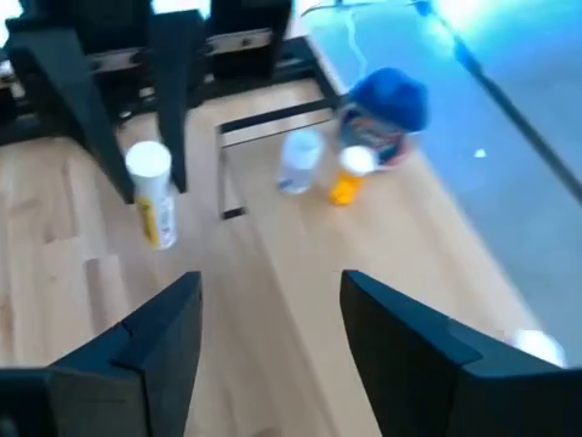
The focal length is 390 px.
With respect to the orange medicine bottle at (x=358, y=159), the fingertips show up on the left side of the frame.
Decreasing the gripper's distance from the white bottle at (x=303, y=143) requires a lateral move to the right.
